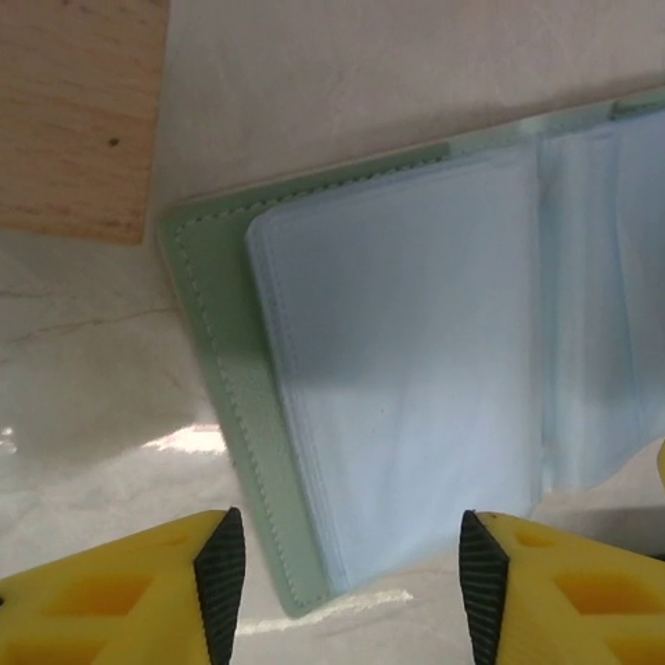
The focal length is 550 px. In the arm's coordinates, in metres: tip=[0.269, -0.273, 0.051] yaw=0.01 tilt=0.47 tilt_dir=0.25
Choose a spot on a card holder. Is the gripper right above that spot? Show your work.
Card holder: at (204, 232)
Spot straight below the gripper: (284, 447)
Error right in the picture ≈ -0.014 m
Error up in the picture ≈ 0.049 m
Picture right, in the arm's axes = (cos(yaw), sin(yaw)) = (cos(0.01), sin(0.01)) = (1.000, 0.010)
Picture up, in the arm's axes = (-sin(yaw), cos(yaw)) = (-0.010, 1.000)
Move = error right × picture right + error up × picture up = -0.014 × (1.000, 0.010) + 0.049 × (-0.010, 1.000) = (-0.014, 0.049) m
Target = tip + move = (0.269, -0.273) + (-0.014, 0.049) = (0.255, -0.224) m
Distance to move = √((-0.014)² + 0.049²) = 0.051 m
Lined up (within 0.02 m)? 0.051 ≥ 0.02, so no
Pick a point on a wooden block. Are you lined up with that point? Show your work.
Wooden block: at (38, 90)
Spot straight below the gripper: (284, 447)
Error right in the picture ≈ -0.035 m
Error up in the picture ≈ 0.070 m
Picture right, in the arm's axes = (cos(yaw), sin(yaw)) = (cos(0.01), sin(0.01)) = (1.000, 0.010)
Picture up, in the arm's axes = (-sin(yaw), cos(yaw)) = (-0.010, 1.000)
Move = error right × picture right + error up × picture up = -0.035 × (1.000, 0.010) + 0.070 × (-0.010, 1.000) = (-0.036, 0.070) m
Target = tip + move = (0.269, -0.273) + (-0.036, 0.070) = (0.233, -0.203) m
Distance to move = √((-0.036)² + 0.070²) = 0.079 m
Lined up (within 0.02 m)? 0.079 ≥ 0.02, so no
